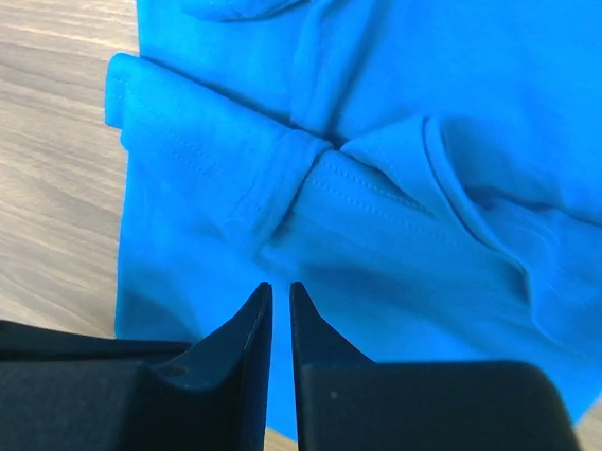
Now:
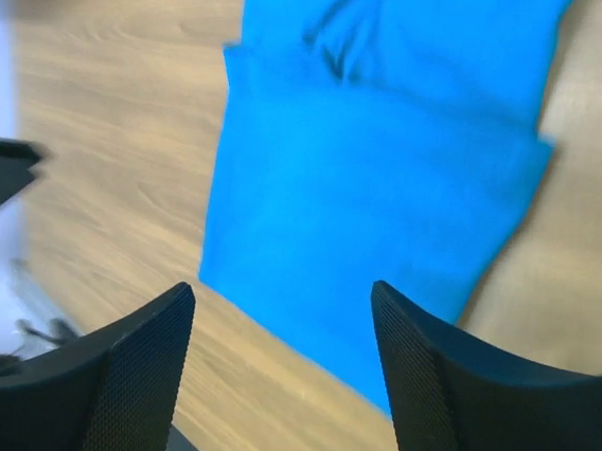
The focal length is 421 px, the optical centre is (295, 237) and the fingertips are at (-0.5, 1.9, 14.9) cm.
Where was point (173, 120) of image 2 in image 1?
[0, 176]
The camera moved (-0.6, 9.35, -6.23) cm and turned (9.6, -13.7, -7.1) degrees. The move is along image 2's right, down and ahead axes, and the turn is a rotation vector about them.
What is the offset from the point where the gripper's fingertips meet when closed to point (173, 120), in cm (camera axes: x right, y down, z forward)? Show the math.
Match in image 1: (0, 176)
Lens distortion: small
Corrected for the turn = (0, 176) rotated by (-9.6, 13.7, 7.1) degrees = (138, 225)
Shift in y = 225 - 120 = 105 px
Pixels from centre = 225 - 237 = -12 px
Depth = (focal length * move down - pixels from centre * move ahead) / shift = (421 * 9.35 - (-12) * (-6.23)) / 105 = (3936.35 - 74.76) / 105 = 3861.59 / 105 = 36.8 cm
Right of the camera = (x - centre x) * depth / focal length = (173 - 295) * 36.8 / 421 = -10.7 cm
Down from the camera = (y - centre y) * depth / focal length = (120 - 237) * 36.8 / 421 = -10.2 cm
From the fingertips = (right, down, depth) - fingertips = (-10.7, -10.2, 36.8) - (-0.5, 1.9, 14.9) = (-10.2, -12.1, 21.9) cm
Would closing now pinch that exact spot? no
